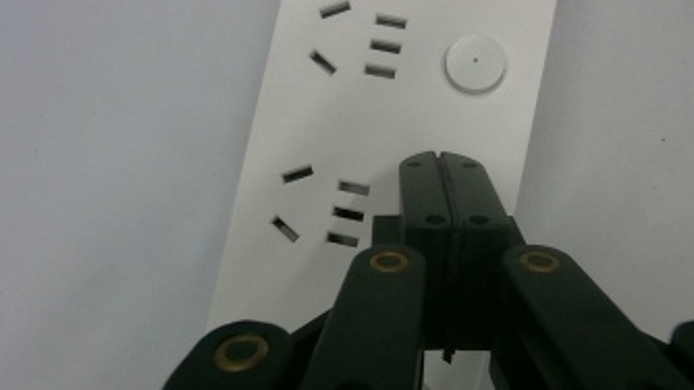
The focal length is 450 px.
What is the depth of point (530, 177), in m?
0.140
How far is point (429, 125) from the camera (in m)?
0.113
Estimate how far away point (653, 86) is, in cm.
13.9
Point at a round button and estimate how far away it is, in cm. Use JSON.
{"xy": [476, 63], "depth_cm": 11.2}
